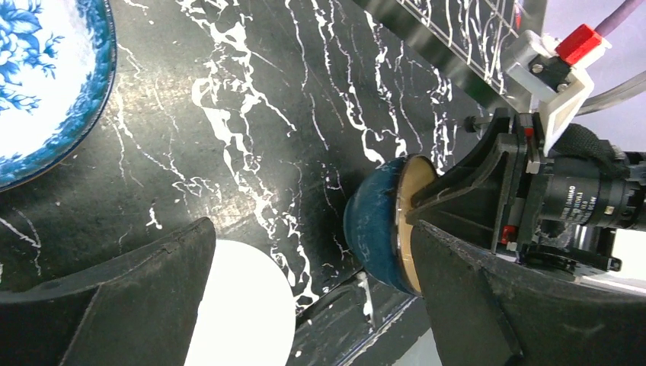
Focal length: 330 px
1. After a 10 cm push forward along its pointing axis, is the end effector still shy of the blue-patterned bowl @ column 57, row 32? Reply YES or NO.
NO.
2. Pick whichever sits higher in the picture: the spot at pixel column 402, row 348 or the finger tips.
The finger tips.
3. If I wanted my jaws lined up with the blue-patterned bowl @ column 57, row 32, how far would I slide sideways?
Left 10.9 cm.
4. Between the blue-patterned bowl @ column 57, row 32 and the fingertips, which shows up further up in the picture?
The blue-patterned bowl @ column 57, row 32.
